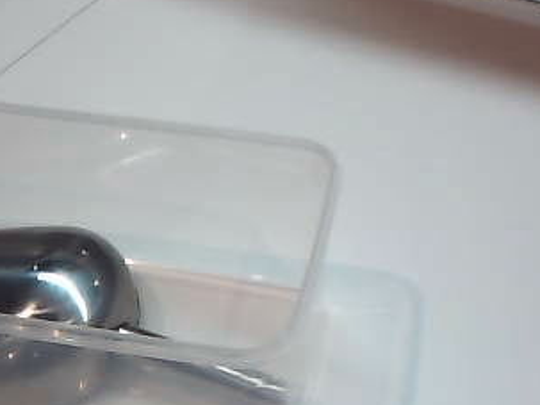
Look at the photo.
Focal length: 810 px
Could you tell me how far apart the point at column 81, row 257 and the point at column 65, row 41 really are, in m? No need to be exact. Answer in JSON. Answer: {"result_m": 0.30}
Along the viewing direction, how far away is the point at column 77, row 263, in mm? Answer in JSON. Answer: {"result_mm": 415}
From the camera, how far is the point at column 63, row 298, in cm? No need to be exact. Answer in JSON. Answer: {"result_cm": 40}
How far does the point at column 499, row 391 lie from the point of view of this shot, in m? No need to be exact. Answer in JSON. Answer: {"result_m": 0.41}
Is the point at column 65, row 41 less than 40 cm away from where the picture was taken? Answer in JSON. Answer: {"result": false}
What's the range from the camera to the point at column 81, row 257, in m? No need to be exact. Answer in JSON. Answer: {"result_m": 0.42}
